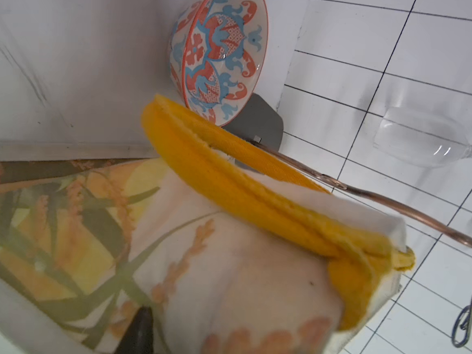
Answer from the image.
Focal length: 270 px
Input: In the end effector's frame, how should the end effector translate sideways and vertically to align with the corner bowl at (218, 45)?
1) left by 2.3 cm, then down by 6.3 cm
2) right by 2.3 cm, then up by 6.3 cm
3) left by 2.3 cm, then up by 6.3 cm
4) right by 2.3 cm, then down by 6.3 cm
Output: 2)
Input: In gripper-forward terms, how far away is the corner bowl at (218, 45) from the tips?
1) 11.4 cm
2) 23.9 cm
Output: 2)
